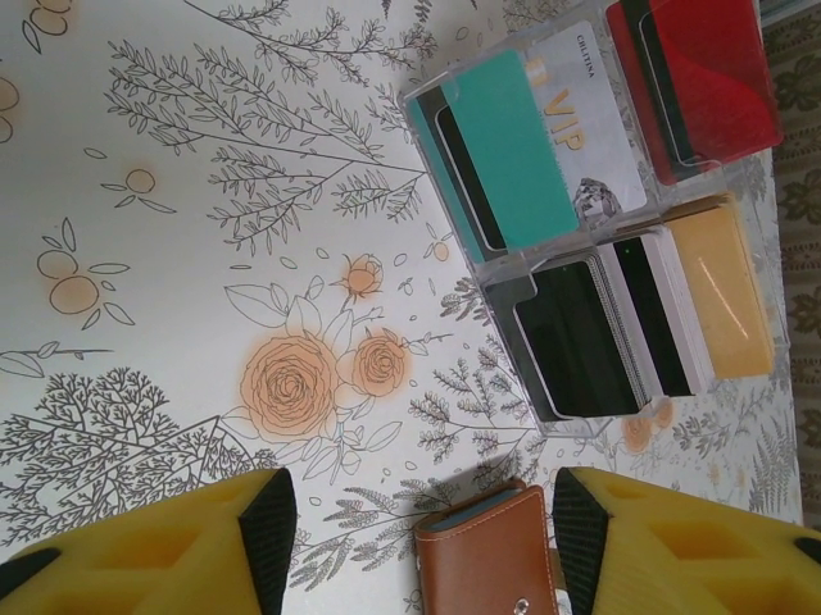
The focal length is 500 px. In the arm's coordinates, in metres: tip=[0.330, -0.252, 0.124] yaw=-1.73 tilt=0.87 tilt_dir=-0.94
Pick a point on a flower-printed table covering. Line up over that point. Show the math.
Flower-printed table covering: at (237, 294)
Spot straight below the gripper: (228, 436)
Offset right in the image ≈ 0.002 m
Offset up in the image ≈ 0.051 m
Image right, in the arm's axes = (cos(yaw), sin(yaw)) = (cos(-1.73), sin(-1.73)) = (-0.159, -0.987)
Image up, in the arm's axes = (-sin(yaw), cos(yaw)) = (0.987, -0.159)
Move = offset right × image right + offset up × image up = 0.002 × (-0.159, -0.987) + 0.051 × (0.987, -0.159) = (0.050, -0.010) m
Goal = tip + move = (0.330, -0.252) + (0.050, -0.010) = (0.380, -0.262) m
Length of the move = √(0.050² + (-0.010)²) = 0.051 m
Lined up already (within 0.02 m)? 0.051 ≥ 0.02, so no
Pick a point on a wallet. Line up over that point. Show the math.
Wallet: at (482, 551)
Spot straight below the gripper: (228, 436)
Offset right in the image ≈ 0.109 m
Offset up in the image ≈ -0.059 m
Image right, in the arm's axes = (cos(yaw), sin(yaw)) = (cos(-1.73), sin(-1.73)) = (-0.159, -0.987)
Image up, in the arm's axes = (-sin(yaw), cos(yaw)) = (0.987, -0.159)
Move = offset right × image right + offset up × image up = 0.109 × (-0.159, -0.987) + (-0.059) × (0.987, -0.159) = (-0.076, -0.098) m
Goal = tip + move = (0.330, -0.252) + (-0.076, -0.098) = (0.254, -0.350) m
Length of the move = √((-0.076)² + (-0.098)²) = 0.124 m
Lined up already (within 0.02 m)? 0.124 ≥ 0.02, so no
